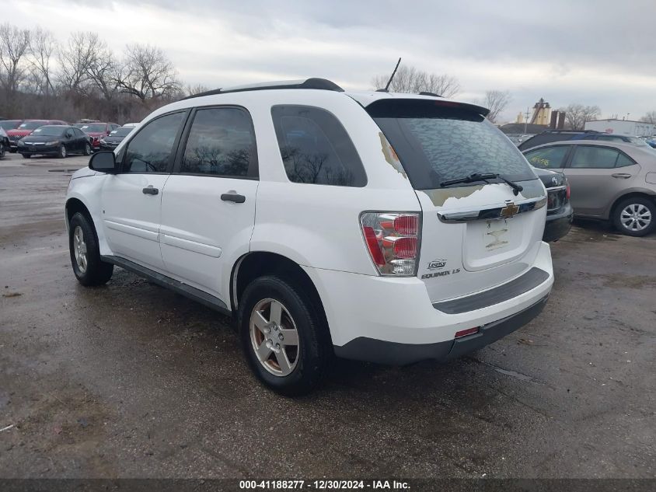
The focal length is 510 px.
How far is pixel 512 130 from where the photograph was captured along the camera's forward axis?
181 feet

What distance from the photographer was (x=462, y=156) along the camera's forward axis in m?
3.02

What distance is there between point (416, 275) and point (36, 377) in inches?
103

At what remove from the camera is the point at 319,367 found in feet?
9.59

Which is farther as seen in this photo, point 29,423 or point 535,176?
point 535,176

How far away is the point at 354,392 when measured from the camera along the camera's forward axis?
3.30m

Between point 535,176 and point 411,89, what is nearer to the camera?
point 535,176

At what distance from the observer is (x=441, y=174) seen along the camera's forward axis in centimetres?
277

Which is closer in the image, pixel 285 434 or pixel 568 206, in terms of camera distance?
pixel 285 434

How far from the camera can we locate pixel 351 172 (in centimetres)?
272

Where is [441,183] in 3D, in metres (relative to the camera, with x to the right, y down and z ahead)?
(0.60, -0.33, 2.71)

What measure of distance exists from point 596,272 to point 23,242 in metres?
7.72

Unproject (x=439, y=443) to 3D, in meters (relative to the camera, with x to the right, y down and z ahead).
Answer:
(0.60, 1.07, 2.78)

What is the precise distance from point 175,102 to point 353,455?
10.2 feet

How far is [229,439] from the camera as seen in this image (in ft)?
9.08

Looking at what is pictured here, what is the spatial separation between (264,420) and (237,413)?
186 mm

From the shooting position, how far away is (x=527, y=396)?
3282mm

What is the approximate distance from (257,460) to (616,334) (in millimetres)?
3289

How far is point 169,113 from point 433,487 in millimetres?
3330

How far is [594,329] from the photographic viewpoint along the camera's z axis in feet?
14.5

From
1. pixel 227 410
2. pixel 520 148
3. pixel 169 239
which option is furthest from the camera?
pixel 520 148

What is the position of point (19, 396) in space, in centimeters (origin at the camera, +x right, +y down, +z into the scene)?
(-190, 93, 315)

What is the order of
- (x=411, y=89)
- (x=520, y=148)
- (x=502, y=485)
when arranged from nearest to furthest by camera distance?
(x=502, y=485), (x=520, y=148), (x=411, y=89)
